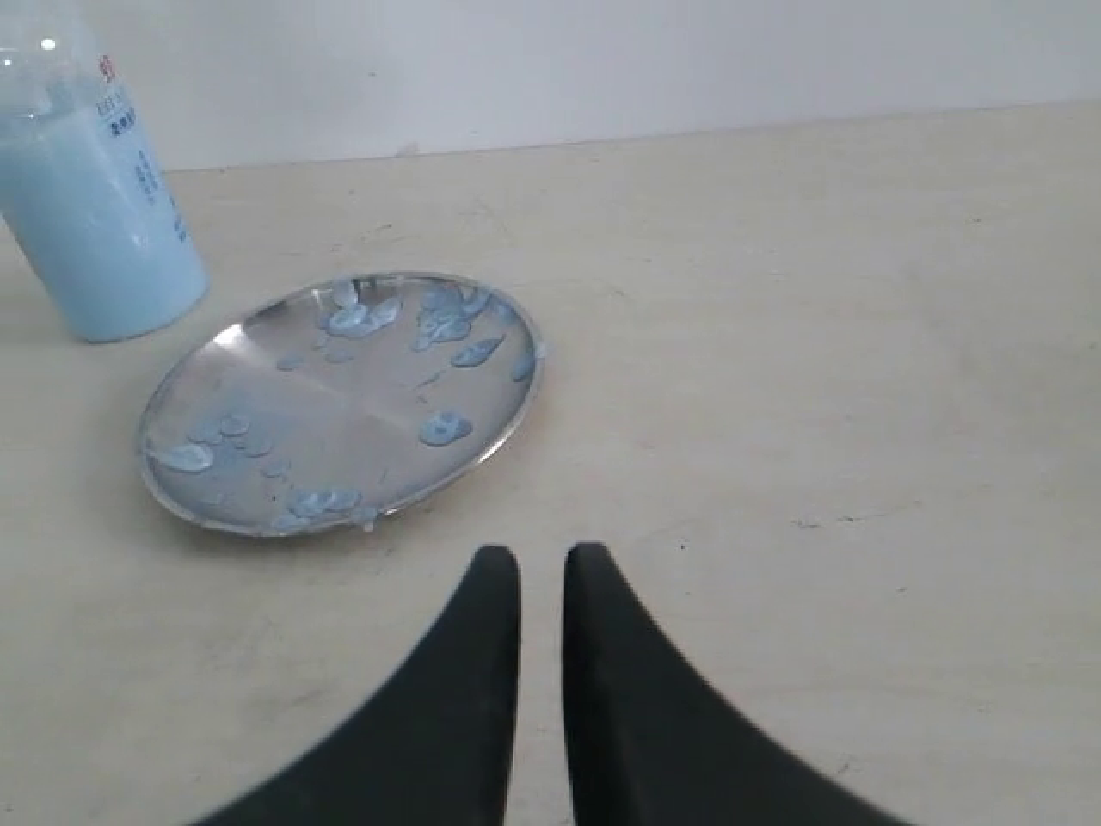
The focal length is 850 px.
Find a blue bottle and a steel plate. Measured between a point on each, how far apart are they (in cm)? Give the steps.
Blue bottle: pixel (95, 188), depth: about 45.7 cm
Steel plate: pixel (343, 400), depth: about 43.2 cm
Offset in the image plane: about 17.7 cm
Depth offset = 45.7 - 43.2 = 2.5 cm
Total distance = sqrt(offset in the image plane^2 + depth offset^2) = sqrt(17.7^2 + 2.5^2) = 17.9 cm
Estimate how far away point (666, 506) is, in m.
0.349
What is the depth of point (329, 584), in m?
0.340
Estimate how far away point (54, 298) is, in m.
0.497
